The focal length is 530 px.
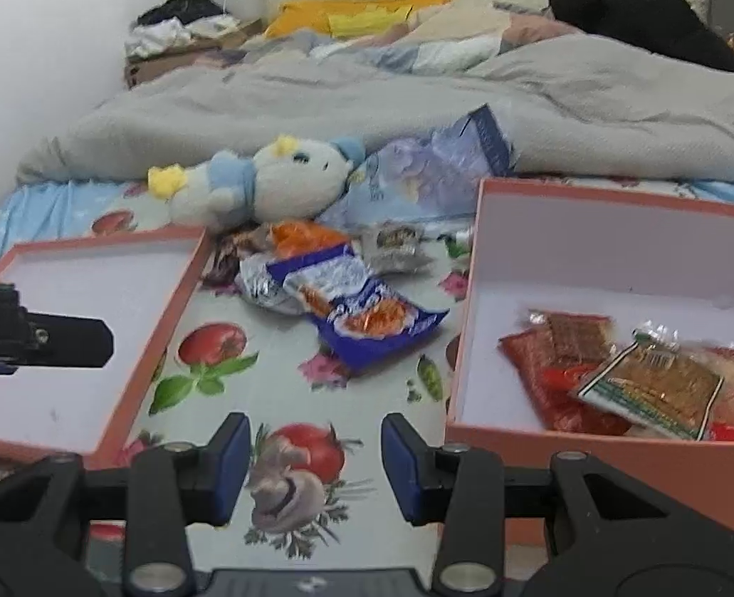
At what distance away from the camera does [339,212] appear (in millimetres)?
621

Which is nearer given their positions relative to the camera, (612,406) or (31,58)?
(612,406)

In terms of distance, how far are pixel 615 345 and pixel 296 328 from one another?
11.82 inches

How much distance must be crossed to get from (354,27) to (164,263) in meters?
1.261

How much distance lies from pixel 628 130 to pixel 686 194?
0.133m

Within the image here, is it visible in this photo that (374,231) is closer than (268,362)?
No

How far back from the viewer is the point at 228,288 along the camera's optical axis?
1.853ft

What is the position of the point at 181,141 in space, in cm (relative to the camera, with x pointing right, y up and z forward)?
(-28.5, 24.6, 75.9)

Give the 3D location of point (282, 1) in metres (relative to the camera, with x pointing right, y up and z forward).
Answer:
(-0.313, 1.186, 1.848)

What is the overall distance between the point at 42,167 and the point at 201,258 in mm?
545

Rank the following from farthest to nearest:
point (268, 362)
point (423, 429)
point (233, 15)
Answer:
point (233, 15), point (268, 362), point (423, 429)

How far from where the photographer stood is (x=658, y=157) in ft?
2.223

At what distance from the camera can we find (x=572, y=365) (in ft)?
1.355

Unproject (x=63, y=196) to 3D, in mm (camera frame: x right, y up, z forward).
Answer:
(-520, 177, 790)

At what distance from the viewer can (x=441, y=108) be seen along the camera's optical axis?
0.761m

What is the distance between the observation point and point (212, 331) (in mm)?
509

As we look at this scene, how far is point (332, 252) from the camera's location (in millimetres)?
568

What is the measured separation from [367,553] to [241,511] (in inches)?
3.73

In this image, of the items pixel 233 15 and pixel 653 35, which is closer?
pixel 653 35

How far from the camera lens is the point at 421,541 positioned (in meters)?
0.322

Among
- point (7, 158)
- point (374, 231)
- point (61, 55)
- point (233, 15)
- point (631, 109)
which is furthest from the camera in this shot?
point (233, 15)

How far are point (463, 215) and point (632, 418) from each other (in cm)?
33.4

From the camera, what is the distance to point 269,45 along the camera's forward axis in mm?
1287
